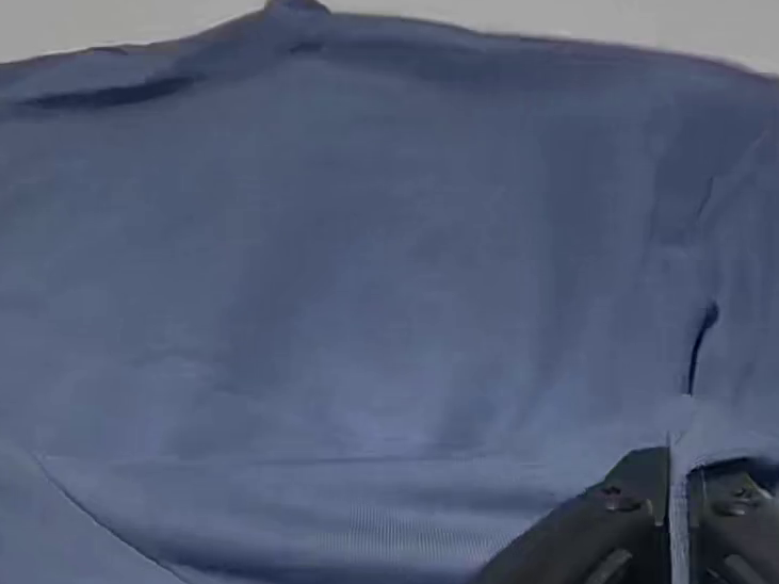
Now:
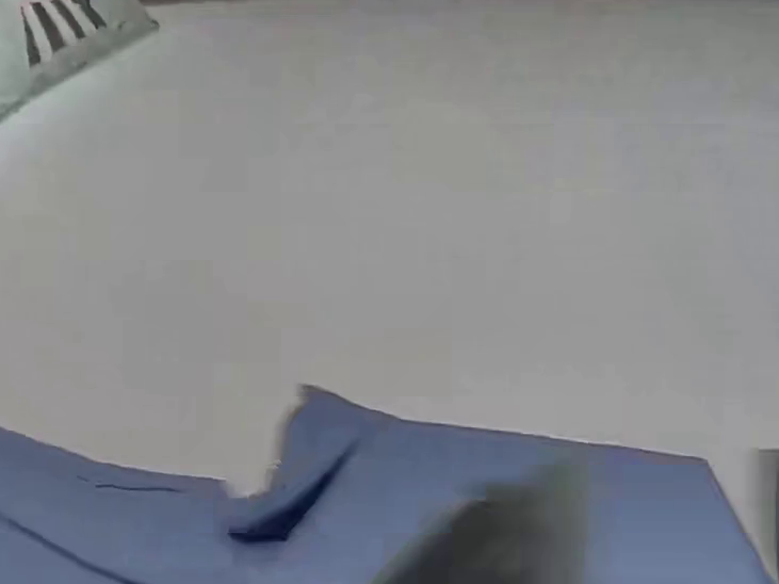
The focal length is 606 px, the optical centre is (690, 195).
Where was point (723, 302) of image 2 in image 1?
[740, 32]
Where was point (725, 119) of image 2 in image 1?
out of view
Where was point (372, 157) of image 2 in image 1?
out of view
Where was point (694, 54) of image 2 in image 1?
out of view
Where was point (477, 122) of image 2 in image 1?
out of view
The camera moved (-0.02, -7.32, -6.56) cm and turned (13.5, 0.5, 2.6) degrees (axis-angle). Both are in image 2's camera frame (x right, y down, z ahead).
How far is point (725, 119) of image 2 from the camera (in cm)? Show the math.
Match in image 1: out of view, so can't triangulate
Depth ≈ 58.6 cm
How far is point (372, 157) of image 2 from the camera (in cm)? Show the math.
Match in image 1: out of view, so can't triangulate
Depth ≈ 46.6 cm
